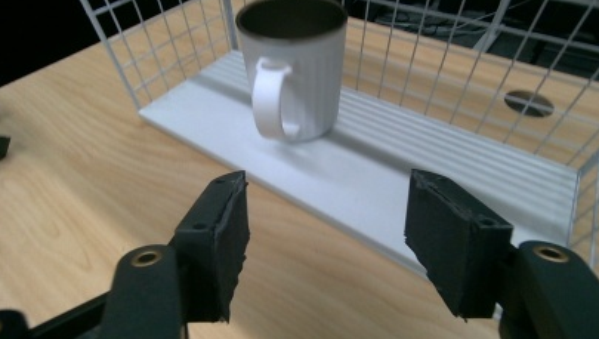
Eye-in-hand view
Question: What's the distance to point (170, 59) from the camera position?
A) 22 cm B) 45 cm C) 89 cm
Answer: B)

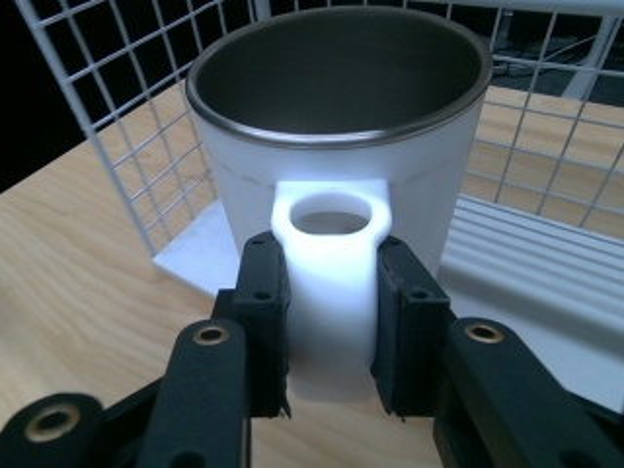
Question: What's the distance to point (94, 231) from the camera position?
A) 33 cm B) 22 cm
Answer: A)

